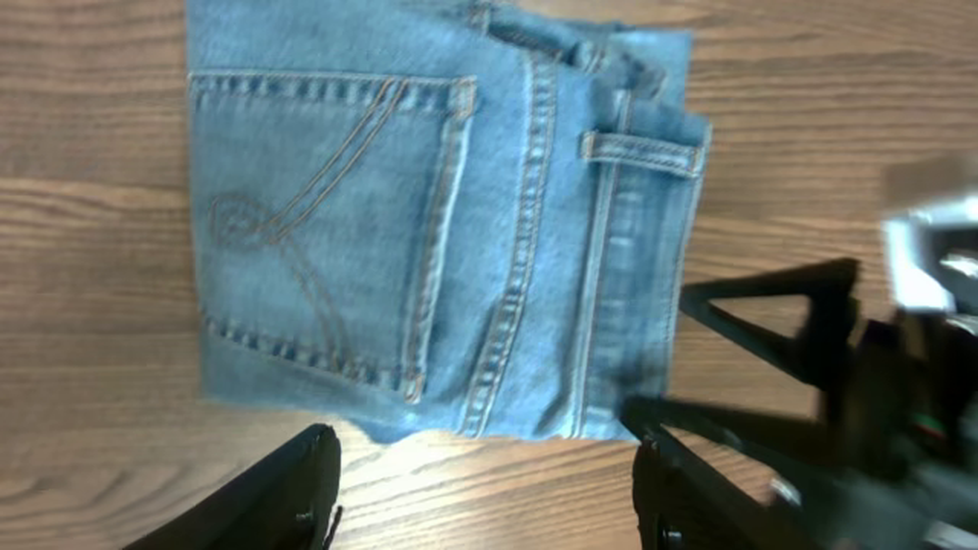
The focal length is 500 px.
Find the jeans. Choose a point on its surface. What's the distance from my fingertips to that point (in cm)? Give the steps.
Where the fingertips would meet: pixel (485, 452), depth ≈ 9.5 cm
Jeans: pixel (450, 144), depth ≈ 21.6 cm
Forward = object depth - fingertip depth = 21.6 - 9.5 = 12.1 cm
Right of the fingertips ≈ -1.7 cm
Down from the fingertips ≈ -9.1 cm
Distance = √(forward² + right² + down²) = √(12.1² + (-1.7)² + (-9.1)²) = 15.2 cm
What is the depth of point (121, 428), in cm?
27.5
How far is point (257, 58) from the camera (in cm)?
22.8
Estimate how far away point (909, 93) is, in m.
0.348
